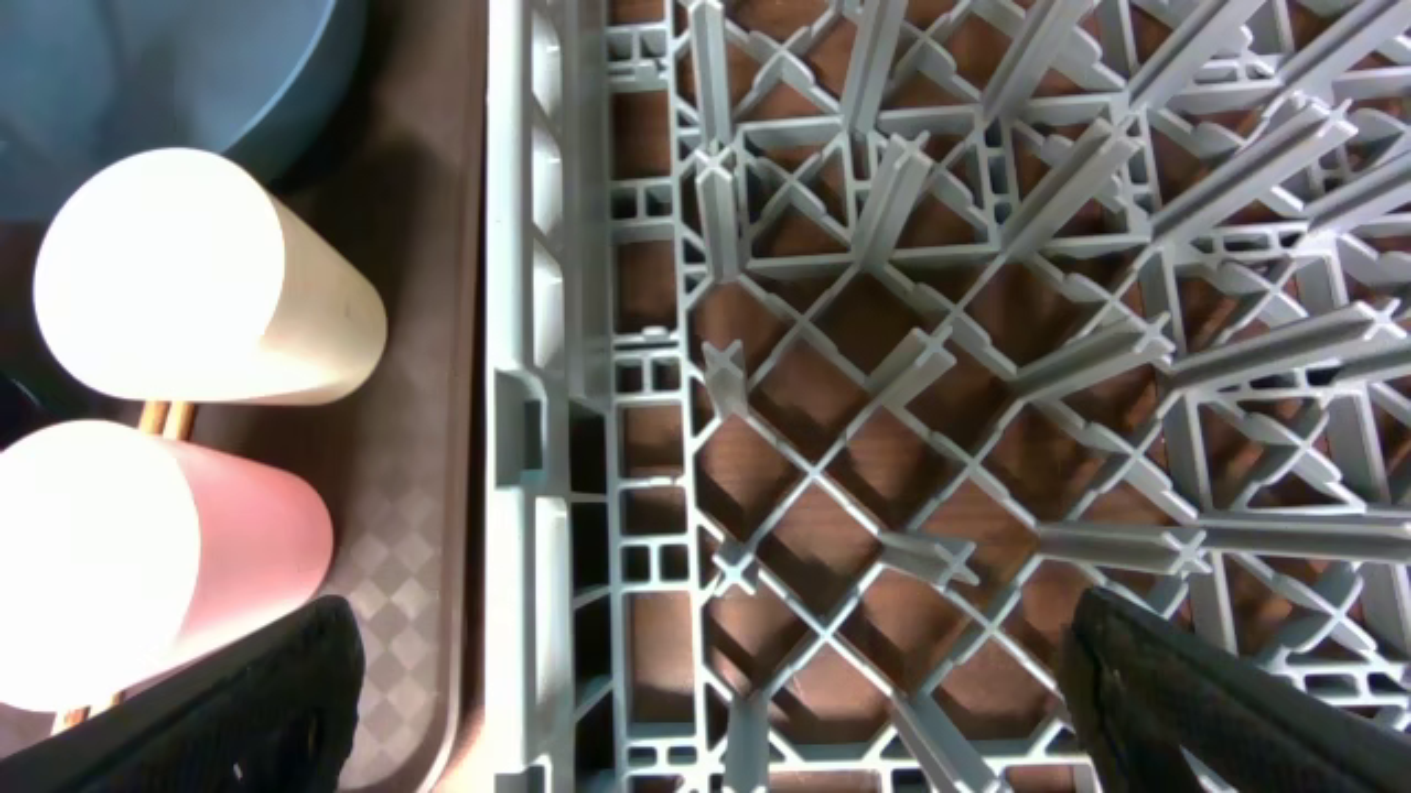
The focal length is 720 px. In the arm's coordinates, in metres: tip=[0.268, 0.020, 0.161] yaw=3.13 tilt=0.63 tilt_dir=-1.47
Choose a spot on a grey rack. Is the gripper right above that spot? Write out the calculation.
Grey rack: at (882, 331)
Spot straight below the gripper: (736, 585)
Offset right in the picture ~ 0.054 m
Offset up in the picture ~ 0.092 m
Picture right, in the arm's axes = (cos(yaw), sin(yaw)) = (cos(3.13), sin(3.13)) = (-1.000, 0.012)
Picture up, in the arm's axes = (-sin(yaw), cos(yaw)) = (-0.012, -1.000)
Move = offset right * picture right + offset up * picture up = 0.054 * (-1.000, 0.012) + 0.092 * (-0.012, -1.000) = (-0.055, -0.091) m
New position = tip + move = (0.268, 0.020) + (-0.055, -0.091) = (0.213, -0.071) m
Length of the move = sqrt((-0.055)**2 + (-0.091)**2) = 0.106 m
Lined up (within 0.02 m)? 0.106 >= 0.02, so no
